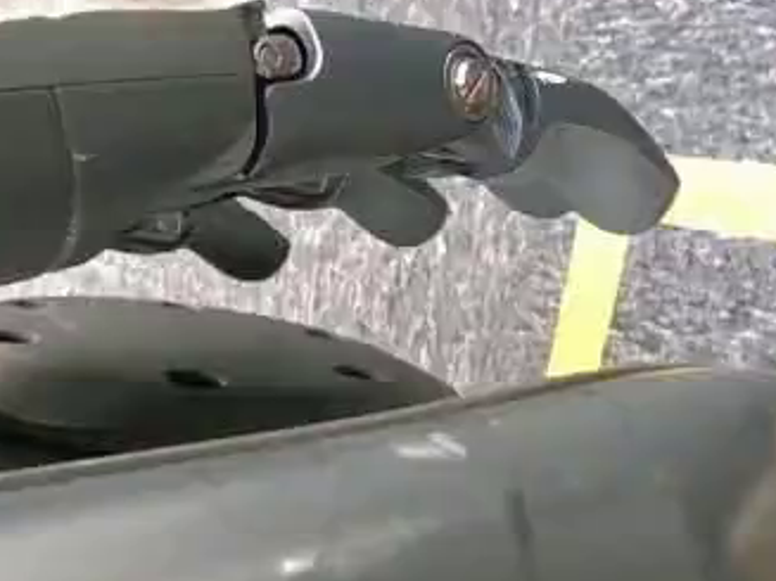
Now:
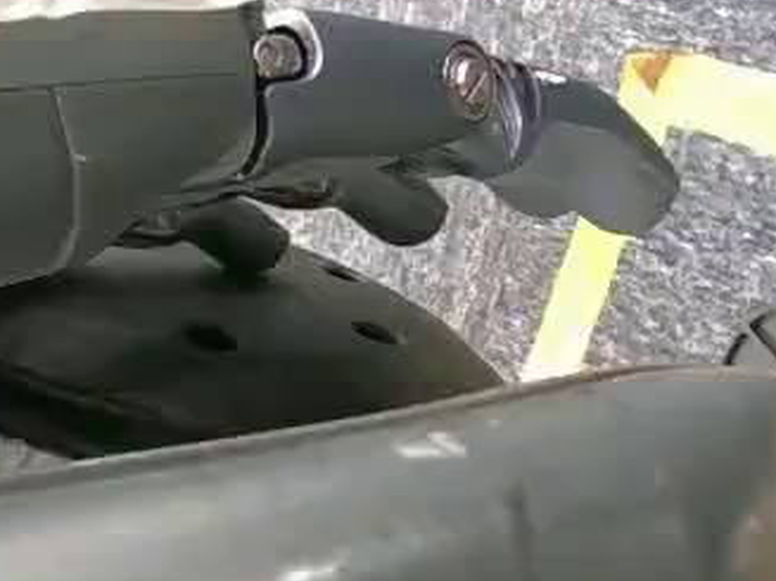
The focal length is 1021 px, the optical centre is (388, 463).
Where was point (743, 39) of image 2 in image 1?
[693, 133]
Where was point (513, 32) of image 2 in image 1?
hidden
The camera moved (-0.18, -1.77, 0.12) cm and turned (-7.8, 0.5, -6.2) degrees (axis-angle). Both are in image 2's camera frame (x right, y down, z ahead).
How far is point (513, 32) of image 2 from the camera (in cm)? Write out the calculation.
Match in image 1: hidden, so can't triangulate
Depth ≈ 72.9 cm
